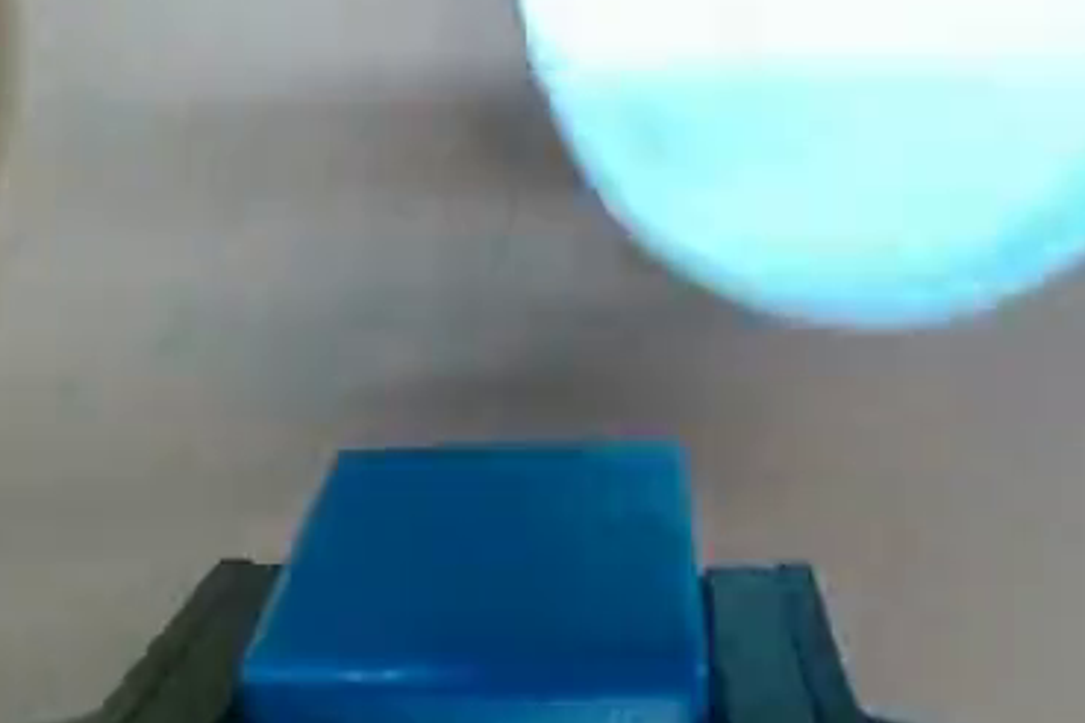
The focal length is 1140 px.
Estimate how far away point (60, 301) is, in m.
0.290
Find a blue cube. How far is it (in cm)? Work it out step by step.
Location: (477, 662)
Opposite edges: (245, 692), (704, 692)
Size in pixels = 704 − 245 = 459 px
Physical size ≈ 4.5 cm
Distance from the camera = focal length × physical size ÷ size in pixels = 1140 × 4.5 ÷ 459 = 11.2 cm
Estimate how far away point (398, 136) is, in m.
0.292
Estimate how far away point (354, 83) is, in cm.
28.8
